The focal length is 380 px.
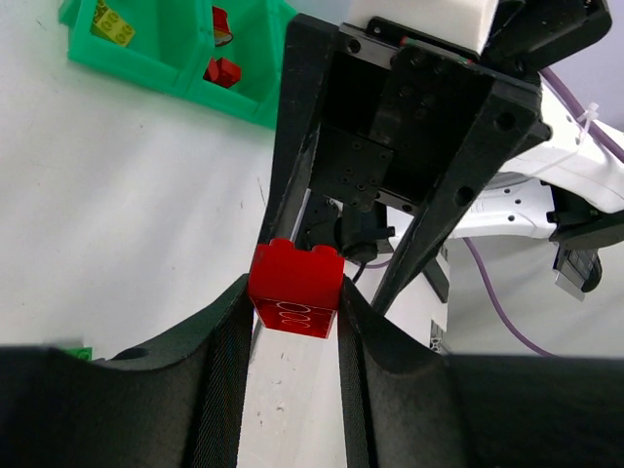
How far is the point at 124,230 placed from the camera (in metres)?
0.385

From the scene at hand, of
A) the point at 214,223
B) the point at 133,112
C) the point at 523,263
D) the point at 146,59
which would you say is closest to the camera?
the point at 146,59

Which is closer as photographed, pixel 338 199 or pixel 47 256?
pixel 338 199

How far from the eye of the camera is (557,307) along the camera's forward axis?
1289 mm

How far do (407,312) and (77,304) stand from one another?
66.1cm

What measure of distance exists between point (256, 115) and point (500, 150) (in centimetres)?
42.7

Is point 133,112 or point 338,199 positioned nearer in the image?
point 338,199

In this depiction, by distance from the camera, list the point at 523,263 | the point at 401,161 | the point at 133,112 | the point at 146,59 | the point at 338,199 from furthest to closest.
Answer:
the point at 523,263
the point at 133,112
the point at 146,59
the point at 338,199
the point at 401,161

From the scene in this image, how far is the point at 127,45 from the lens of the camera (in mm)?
426

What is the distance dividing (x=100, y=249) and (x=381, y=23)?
0.326m

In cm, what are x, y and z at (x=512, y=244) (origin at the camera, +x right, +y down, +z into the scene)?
(60.1, 2.3, 113.0)

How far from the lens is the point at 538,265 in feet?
3.848

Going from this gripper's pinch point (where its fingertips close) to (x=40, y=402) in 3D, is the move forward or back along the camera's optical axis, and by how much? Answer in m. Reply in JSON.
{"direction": "back", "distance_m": 0.117}

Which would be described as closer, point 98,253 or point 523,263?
point 98,253

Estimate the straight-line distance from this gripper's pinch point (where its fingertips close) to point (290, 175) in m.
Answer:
0.049

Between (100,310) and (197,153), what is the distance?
218 millimetres

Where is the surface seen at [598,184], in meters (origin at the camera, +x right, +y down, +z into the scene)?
(0.268, -0.048, 0.352)

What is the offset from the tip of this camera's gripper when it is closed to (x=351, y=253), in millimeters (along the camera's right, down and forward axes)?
(62, 6, 376)

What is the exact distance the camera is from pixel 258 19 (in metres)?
0.527

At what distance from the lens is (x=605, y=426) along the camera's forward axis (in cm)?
3.3

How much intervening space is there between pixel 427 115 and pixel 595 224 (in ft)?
1.161

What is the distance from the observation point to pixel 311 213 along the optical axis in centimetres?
61.4

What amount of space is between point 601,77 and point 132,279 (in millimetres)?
712

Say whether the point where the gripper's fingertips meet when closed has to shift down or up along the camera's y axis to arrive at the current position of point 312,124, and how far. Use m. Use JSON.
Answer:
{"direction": "up", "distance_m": 0.067}

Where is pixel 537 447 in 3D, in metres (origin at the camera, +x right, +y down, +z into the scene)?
(0.019, 0.018, 0.032)

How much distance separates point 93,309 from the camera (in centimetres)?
34.8

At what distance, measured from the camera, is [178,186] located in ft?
1.462
